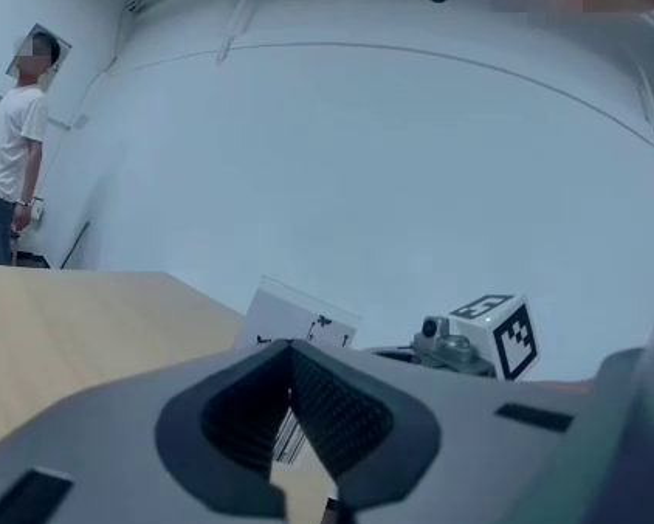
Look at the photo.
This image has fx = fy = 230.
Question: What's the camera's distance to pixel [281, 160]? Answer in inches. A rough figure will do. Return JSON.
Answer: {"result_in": 37}

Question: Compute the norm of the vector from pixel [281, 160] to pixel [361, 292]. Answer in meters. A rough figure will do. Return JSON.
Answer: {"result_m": 0.65}

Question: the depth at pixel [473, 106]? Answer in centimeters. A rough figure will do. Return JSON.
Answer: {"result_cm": 82}

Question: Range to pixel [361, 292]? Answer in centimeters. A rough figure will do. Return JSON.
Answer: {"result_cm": 91}

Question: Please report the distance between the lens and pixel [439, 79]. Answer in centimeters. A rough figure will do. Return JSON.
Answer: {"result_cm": 84}

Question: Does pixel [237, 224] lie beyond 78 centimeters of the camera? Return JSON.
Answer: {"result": true}

